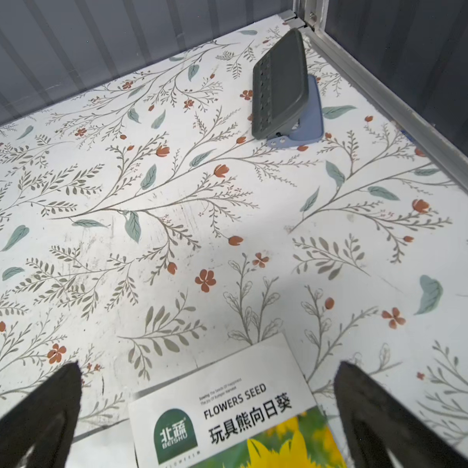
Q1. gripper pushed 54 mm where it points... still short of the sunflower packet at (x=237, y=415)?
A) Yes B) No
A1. B

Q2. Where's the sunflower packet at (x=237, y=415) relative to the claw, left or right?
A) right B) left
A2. A

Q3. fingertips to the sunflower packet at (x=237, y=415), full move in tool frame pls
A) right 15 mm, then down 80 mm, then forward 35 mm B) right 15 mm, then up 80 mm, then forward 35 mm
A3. A

